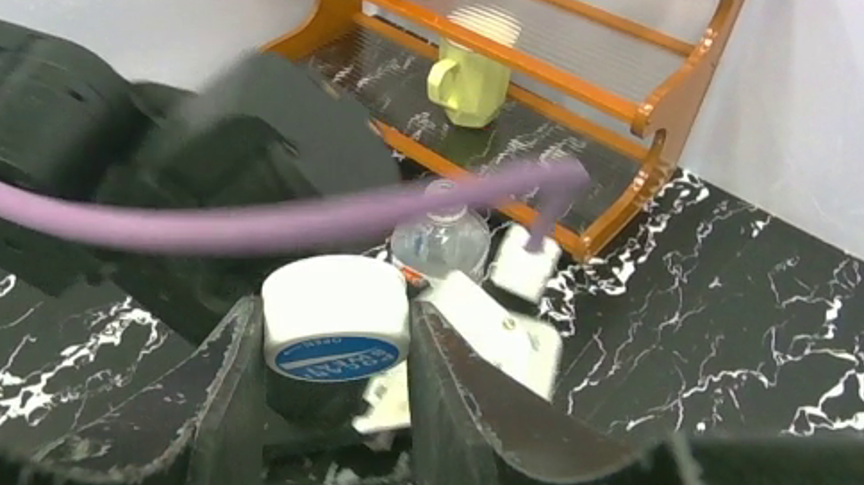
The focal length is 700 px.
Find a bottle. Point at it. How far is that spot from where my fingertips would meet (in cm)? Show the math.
Where the fingertips would meet: at (339, 314), depth ≈ 14.9 cm
Bottle: at (450, 241), depth ≈ 49.2 cm
Forward = object depth - fingertip depth = 49.2 - 14.9 = 34.3 cm
Right of the fingertips ≈ 7.4 cm
Down from the fingertips ≈ -0.7 cm
Total distance = √(forward² + right² + down²) = √(34.3² + 7.4² + (-0.7)²) = 35.1 cm
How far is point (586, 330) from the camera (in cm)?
63.2
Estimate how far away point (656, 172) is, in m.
0.709
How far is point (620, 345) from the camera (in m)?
0.621
